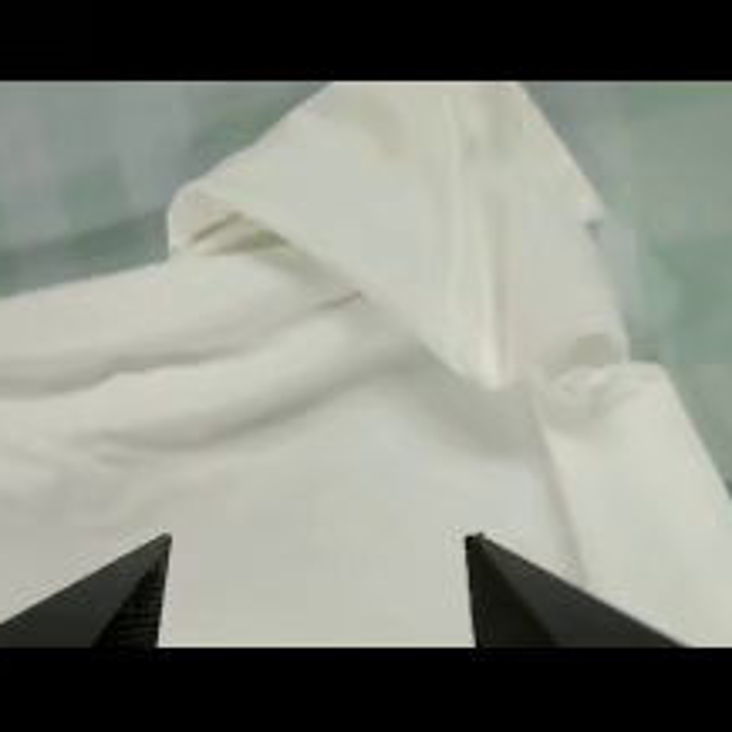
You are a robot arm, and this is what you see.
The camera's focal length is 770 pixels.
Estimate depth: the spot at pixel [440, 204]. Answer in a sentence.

The distance between the lens and the spot at pixel [440, 204] is 28.3 cm.

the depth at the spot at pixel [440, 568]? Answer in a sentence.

The z-distance from the camera to the spot at pixel [440, 568] is 31.5 cm.

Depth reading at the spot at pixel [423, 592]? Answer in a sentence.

The spot at pixel [423, 592] has a depth from the camera of 32.1 cm.

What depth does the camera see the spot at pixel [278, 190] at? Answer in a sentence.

The spot at pixel [278, 190] appears at a camera distance of 30.1 cm.

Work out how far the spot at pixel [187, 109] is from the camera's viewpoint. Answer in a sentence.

Looking through the camera, the spot at pixel [187, 109] is about 31.9 cm away.

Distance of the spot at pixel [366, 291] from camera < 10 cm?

no

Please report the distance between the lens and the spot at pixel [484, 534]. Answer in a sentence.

The camera is separated from the spot at pixel [484, 534] by 30.3 cm.

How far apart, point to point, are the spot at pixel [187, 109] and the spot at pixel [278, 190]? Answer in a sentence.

Taking depth into account, the spot at pixel [187, 109] and the spot at pixel [278, 190] are 5.7 cm apart.

